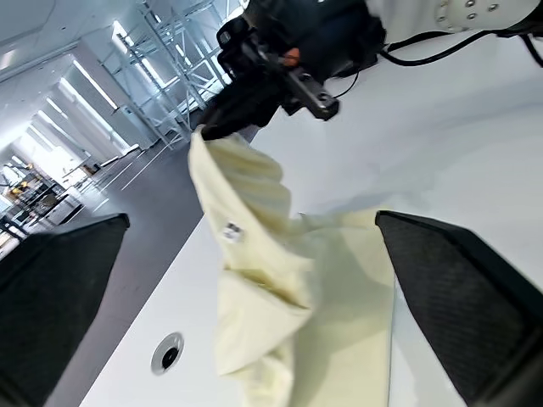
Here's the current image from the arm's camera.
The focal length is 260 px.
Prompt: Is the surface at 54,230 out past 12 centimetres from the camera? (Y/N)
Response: N

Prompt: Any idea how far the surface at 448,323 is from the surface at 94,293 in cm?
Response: 9.8 centimetres

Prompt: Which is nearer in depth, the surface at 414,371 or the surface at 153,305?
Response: the surface at 414,371

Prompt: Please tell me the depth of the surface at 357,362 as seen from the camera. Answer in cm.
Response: 25.7 centimetres

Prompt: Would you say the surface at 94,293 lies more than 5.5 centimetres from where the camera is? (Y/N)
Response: Y

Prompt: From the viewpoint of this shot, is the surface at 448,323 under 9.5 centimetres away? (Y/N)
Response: Y

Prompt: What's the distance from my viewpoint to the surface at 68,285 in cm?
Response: 6.6 centimetres

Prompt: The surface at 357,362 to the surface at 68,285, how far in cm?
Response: 26.9 centimetres

